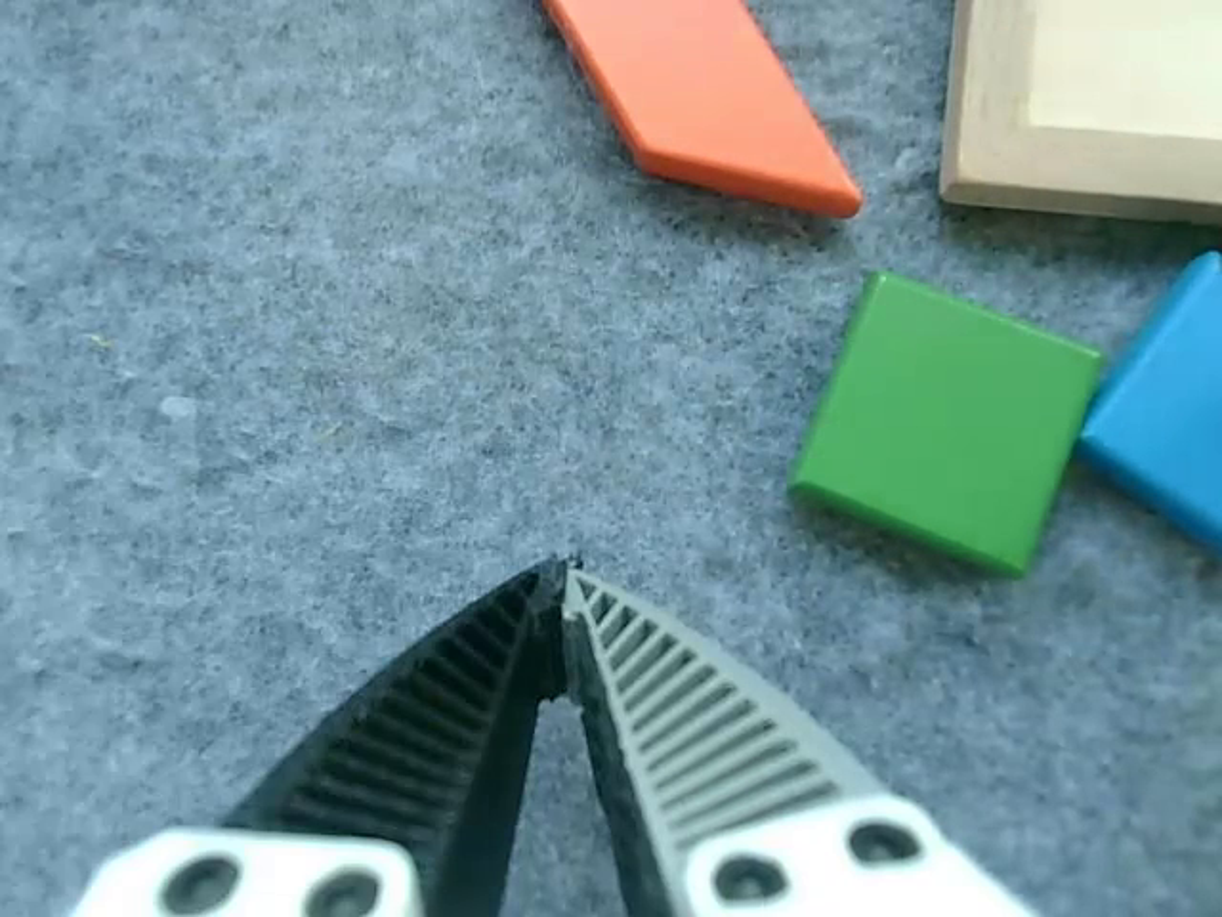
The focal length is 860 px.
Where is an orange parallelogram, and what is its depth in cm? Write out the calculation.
Location: (707, 106)
Opposite edges: (631, 149), (778, 58)
Size in the image = √((778 − 631)² + (149 − 58)²) = 173 px
Actual size ≈ 2.6 cm
Depth = focal length × actual size / size in the image = 860 × 2.6 / 173 = 12.9 cm
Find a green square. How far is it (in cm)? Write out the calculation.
Location: (948, 419)
Opposite edges: (833, 379), (1062, 465)
Size in the image = √((1062 − 833)² + (465 − 379)²) = 245 px
Actual size ≈ 3.4 cm
Depth = focal length × actual size / size in the image = 860 × 3.4 / 245 = 11.9 cm
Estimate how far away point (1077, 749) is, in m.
0.128
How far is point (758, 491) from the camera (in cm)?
13.5
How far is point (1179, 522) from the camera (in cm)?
12.4
